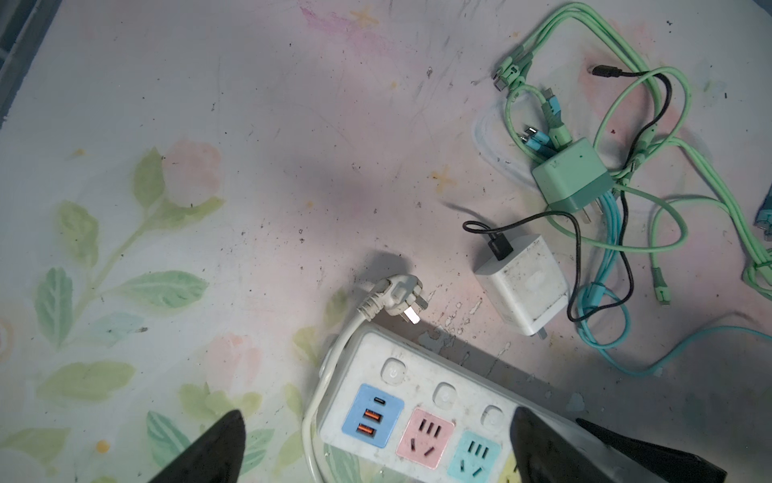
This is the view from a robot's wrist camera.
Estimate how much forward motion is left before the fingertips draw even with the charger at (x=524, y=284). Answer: 0.118 m
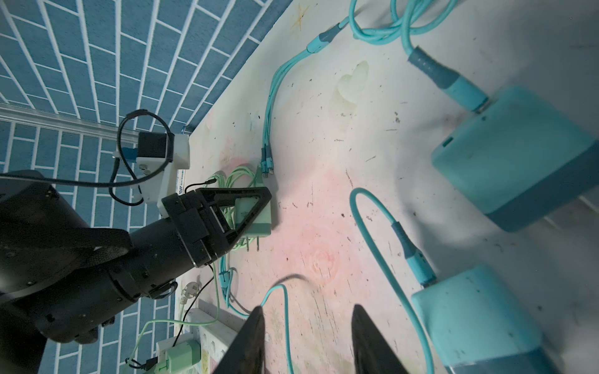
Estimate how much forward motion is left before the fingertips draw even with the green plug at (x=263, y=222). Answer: 0.153 m
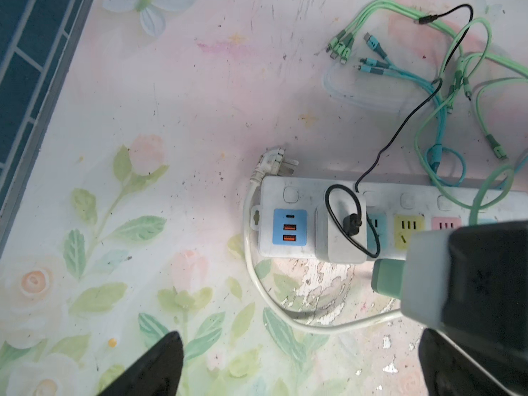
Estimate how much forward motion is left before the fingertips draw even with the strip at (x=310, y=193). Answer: 0.167 m
